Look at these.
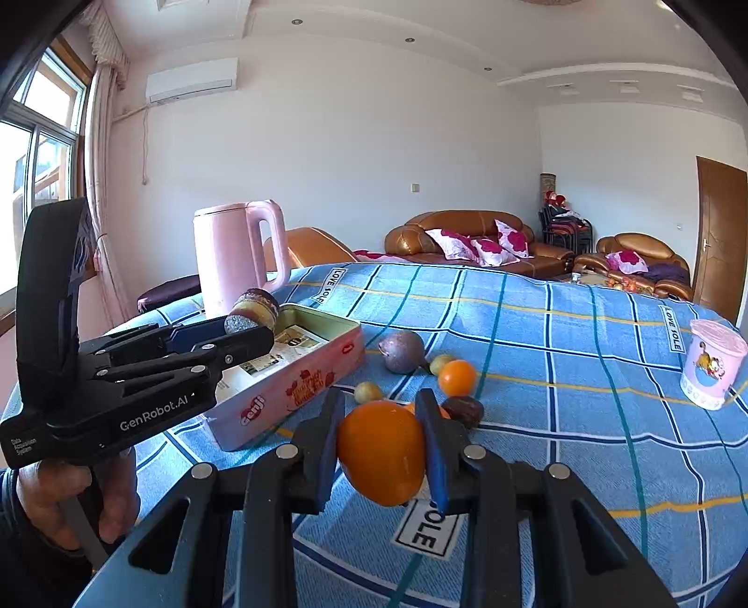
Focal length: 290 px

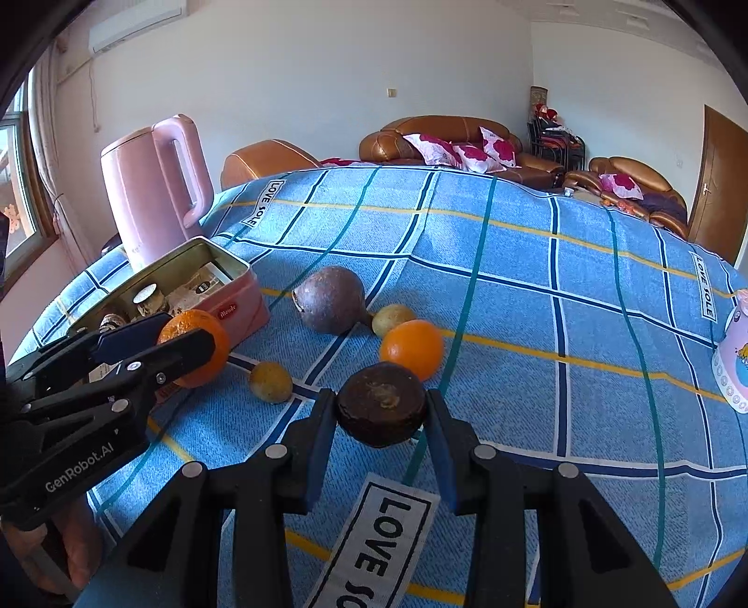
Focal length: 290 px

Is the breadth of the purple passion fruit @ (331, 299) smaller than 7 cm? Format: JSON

{"result": true}

